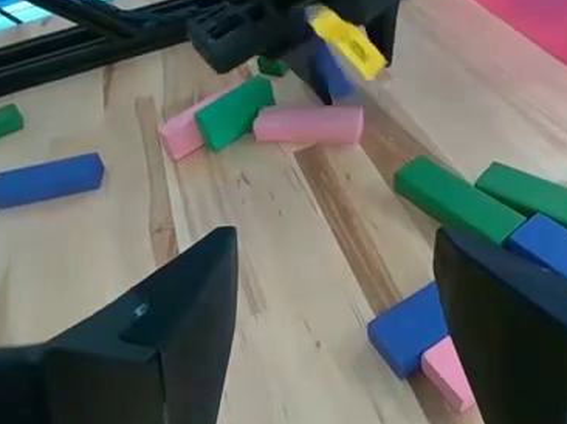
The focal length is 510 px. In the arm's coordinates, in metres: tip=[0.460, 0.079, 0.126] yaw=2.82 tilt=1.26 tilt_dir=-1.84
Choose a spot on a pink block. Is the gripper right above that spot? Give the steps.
Pink block: pixel (440, 361)
Spot straight below the gripper: below the image
Gap right in the image ≈ 0.026 m
Gap up in the image ≈ 0.037 m
Image right, in the arm's axes = (cos(yaw), sin(yaw)) = (cos(2.82), sin(2.82)) = (-0.949, 0.316)
Image up, in the arm's axes = (-sin(yaw), cos(yaw)) = (-0.316, -0.949)
Move = gap right × image right + gap up × image up = 0.026 × (-0.949, 0.316) + 0.037 × (-0.316, -0.949) = (-0.036, -0.027) m
Goal = tip + move = (0.460, 0.079) + (-0.036, -0.027) = (0.424, 0.052) m
Distance to move = √((-0.036)² + (-0.027)²) = 0.045 m
Lined up (within 0.02 m)? 0.045 ≥ 0.02, so no
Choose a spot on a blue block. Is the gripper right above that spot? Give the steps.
Blue block: pixel (541, 240)
Spot straight below the gripper: below the image
Gap right in the image ≈ 0.085 m
Gap up in the image ≈ 0.093 m
Image right, in the arm's axes = (cos(yaw), sin(yaw)) = (cos(2.82), sin(2.82)) = (-0.949, 0.316)
Image up, in the arm's axes = (-sin(yaw), cos(yaw)) = (-0.316, -0.949)
Move = gap right × image right + gap up × image up = 0.085 × (-0.949, 0.316) + 0.093 × (-0.316, -0.949) = (-0.110, -0.061) m
Goal = tip + move = (0.460, 0.079) + (-0.110, -0.061) = (0.350, 0.018) m
Distance to move = √((-0.110)² + (-0.061)²) = 0.126 m
Lined up (within 0.02 m)? 0.126 ≥ 0.02, so no
